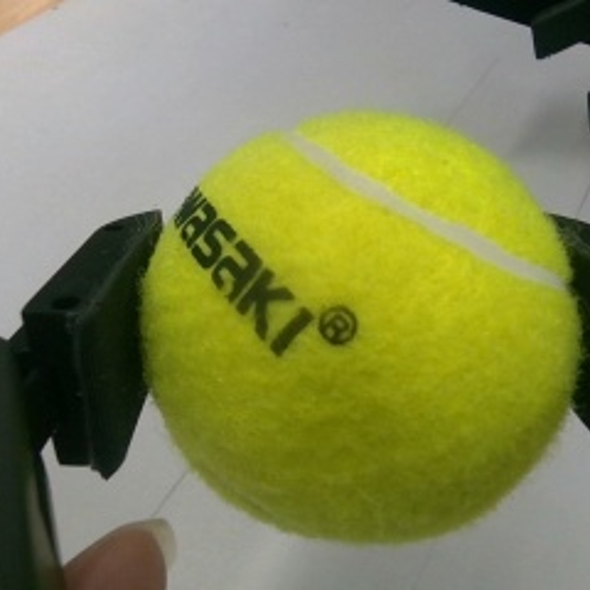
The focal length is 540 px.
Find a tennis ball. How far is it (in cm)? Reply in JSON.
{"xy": [362, 333], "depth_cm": 5.3}
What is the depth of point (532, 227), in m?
0.064
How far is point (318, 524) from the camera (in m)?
0.064
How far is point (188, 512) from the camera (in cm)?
19.5
